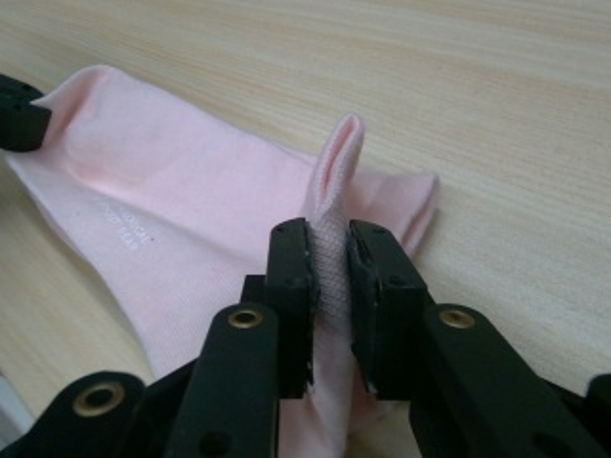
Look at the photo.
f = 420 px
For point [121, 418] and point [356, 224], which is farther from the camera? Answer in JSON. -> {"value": "point [356, 224]"}
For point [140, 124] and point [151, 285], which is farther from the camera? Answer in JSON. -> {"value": "point [140, 124]"}
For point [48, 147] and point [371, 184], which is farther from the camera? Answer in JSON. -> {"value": "point [48, 147]"}
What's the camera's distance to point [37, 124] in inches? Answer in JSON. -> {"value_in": 6.5}
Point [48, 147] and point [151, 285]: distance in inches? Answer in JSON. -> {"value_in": 4.1}
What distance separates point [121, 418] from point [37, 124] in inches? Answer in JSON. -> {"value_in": 6.3}
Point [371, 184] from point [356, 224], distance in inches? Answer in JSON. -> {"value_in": 1.4}
